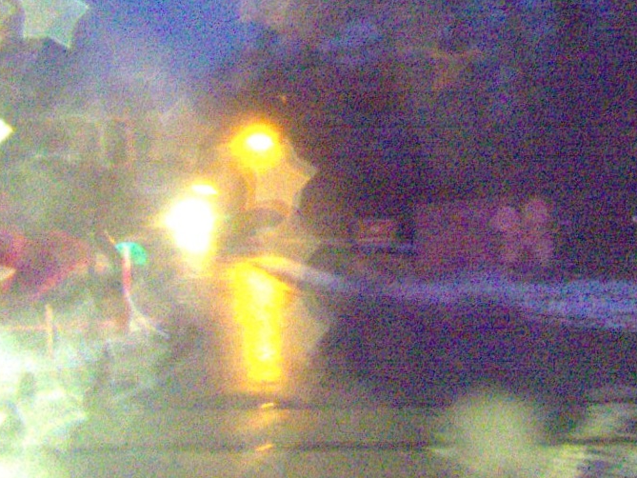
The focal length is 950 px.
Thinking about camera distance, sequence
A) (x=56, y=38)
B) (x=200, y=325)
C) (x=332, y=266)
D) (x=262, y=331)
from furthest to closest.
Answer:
(x=56, y=38) → (x=332, y=266) → (x=200, y=325) → (x=262, y=331)

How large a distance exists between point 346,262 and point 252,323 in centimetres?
1005

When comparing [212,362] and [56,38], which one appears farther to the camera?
[56,38]

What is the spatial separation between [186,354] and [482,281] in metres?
11.2

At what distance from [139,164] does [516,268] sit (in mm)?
11091

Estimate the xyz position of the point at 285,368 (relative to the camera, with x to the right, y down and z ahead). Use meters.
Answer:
(-0.36, 1.39, 10.49)

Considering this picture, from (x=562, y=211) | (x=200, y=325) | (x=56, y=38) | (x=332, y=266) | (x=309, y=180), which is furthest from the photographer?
(x=56, y=38)

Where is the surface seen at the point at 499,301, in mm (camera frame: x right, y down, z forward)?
(3342, 1117, 17463)

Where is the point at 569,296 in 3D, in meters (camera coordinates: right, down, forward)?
(4.55, 1.02, 17.13)

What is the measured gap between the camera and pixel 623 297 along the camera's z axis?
16560 millimetres

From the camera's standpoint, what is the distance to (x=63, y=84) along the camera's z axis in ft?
260

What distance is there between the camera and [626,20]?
106 feet

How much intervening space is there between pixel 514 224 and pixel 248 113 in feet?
121

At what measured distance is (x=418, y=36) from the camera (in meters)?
34.0

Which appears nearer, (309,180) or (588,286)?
(588,286)

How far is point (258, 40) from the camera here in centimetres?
5384

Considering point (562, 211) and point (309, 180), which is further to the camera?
point (309, 180)

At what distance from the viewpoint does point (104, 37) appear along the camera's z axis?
10743 mm

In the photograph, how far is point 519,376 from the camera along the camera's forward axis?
31.4 feet

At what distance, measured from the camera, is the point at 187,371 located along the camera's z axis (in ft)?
34.4

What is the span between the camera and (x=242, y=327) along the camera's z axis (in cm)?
1472

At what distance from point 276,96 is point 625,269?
3934 centimetres

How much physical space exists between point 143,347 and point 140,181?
2.14m
